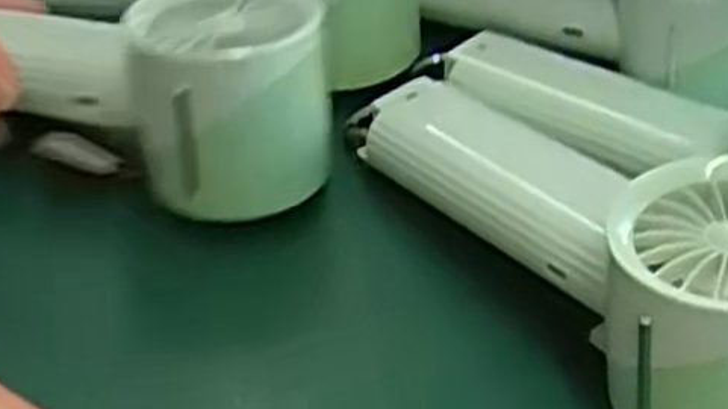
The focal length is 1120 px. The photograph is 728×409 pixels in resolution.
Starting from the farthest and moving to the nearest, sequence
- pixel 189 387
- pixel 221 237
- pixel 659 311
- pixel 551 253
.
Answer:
pixel 189 387, pixel 221 237, pixel 551 253, pixel 659 311

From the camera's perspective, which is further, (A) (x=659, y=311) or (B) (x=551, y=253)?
(B) (x=551, y=253)

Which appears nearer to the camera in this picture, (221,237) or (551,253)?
(551,253)

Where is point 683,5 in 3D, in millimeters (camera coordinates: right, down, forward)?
(107, -66, 379)

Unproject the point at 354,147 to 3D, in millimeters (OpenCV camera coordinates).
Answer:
(-3, -20, 396)

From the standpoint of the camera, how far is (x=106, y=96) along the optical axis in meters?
0.361

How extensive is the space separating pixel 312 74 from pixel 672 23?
12.6 centimetres

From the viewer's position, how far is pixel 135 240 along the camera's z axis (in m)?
0.382

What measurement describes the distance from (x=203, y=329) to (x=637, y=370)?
17.1cm

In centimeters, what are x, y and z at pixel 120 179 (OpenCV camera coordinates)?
(-8.2, -0.8, 37.8)

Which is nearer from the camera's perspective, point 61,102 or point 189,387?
point 61,102

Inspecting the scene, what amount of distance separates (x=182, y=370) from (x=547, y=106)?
0.166 m

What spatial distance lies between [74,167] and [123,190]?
0.064 ft

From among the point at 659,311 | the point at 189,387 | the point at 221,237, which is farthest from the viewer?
the point at 189,387

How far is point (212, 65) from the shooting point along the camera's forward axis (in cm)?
33.2

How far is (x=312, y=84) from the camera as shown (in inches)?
13.57

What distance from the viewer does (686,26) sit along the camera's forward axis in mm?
380

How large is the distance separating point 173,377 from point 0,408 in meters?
0.186

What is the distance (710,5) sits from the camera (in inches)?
14.71

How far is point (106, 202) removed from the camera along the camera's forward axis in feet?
1.244

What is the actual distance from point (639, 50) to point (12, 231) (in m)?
0.229

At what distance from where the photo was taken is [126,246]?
0.385 meters

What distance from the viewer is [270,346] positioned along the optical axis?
1.365 feet
